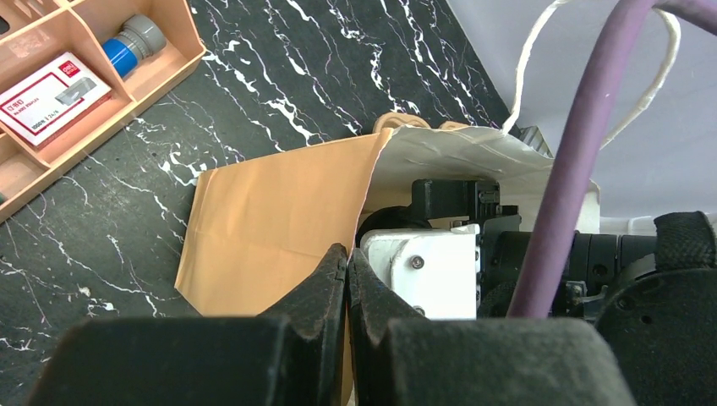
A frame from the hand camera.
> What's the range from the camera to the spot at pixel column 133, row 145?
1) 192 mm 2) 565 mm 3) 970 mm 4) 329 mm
4)
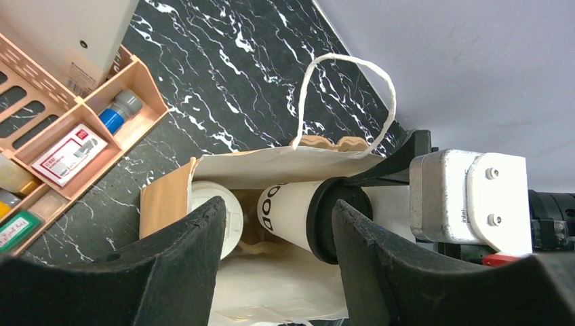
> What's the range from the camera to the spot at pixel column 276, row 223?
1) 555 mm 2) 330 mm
2)
